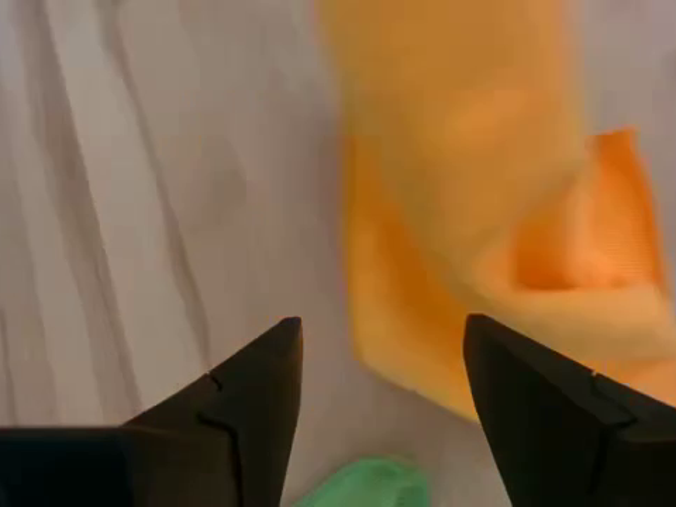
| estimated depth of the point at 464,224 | 20.1 cm. |
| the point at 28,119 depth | 31.6 cm. |
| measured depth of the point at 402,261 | 23.1 cm. |
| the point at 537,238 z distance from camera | 21.6 cm. |
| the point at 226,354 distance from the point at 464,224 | 14.2 cm. |
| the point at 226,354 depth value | 24.7 cm. |
